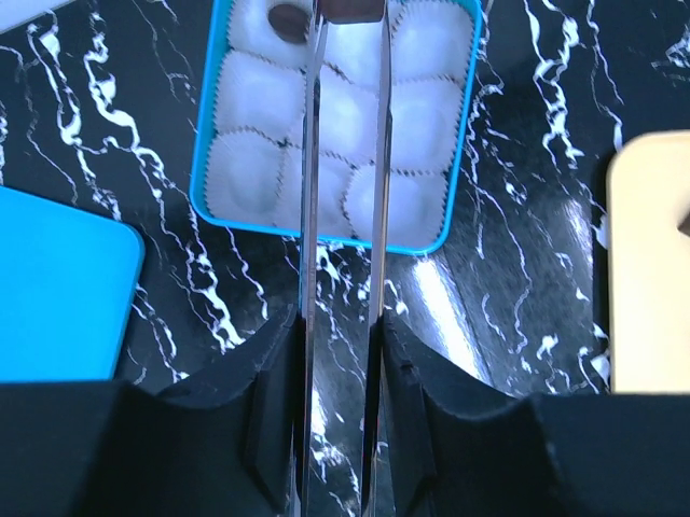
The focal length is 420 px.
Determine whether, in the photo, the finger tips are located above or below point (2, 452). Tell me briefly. In the photo, the finger tips are above point (2, 452).
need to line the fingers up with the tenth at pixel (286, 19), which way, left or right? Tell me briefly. My answer: left.
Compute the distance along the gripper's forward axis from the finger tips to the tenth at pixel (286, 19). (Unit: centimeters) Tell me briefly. About 26.1 cm, forward only.
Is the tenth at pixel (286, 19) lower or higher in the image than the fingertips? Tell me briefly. The tenth at pixel (286, 19) is higher in the image.
